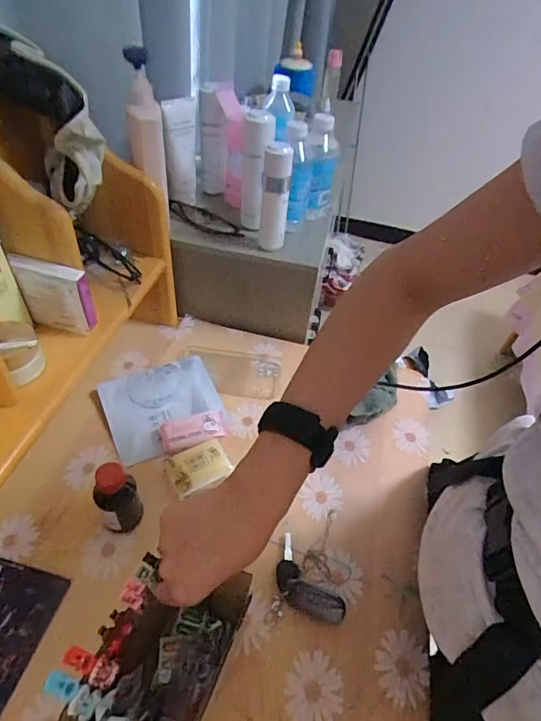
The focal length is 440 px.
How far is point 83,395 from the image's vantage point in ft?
2.064

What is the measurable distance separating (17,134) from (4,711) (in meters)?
0.575

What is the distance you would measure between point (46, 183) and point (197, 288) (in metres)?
0.252

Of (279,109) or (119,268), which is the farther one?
(279,109)

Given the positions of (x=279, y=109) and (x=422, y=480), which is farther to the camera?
(x=279, y=109)

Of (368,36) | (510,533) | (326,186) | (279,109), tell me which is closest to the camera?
(510,533)

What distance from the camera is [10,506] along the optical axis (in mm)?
512

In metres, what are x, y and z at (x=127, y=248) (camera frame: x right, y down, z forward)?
(-0.203, -0.160, 0.627)

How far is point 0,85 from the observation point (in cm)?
46.0

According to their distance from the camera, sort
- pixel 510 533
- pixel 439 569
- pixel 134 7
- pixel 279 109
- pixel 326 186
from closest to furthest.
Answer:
pixel 510 533 → pixel 439 569 → pixel 134 7 → pixel 326 186 → pixel 279 109

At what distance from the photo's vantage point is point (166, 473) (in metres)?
0.534

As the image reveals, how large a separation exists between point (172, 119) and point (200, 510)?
1.779ft

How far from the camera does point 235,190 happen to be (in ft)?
2.320

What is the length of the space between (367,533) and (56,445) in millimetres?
402

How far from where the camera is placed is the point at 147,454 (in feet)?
1.894

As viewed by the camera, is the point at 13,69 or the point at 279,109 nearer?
the point at 13,69

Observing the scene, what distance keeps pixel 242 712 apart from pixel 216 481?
22.3 cm

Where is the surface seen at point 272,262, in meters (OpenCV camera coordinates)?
(0.002, -0.147, 0.661)

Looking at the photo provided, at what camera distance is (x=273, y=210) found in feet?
2.039

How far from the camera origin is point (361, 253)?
189.1cm

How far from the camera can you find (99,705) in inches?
12.43

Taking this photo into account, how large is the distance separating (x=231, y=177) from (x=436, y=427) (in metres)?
0.488

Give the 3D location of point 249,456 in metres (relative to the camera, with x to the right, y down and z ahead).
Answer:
(-0.016, 0.072, 0.328)
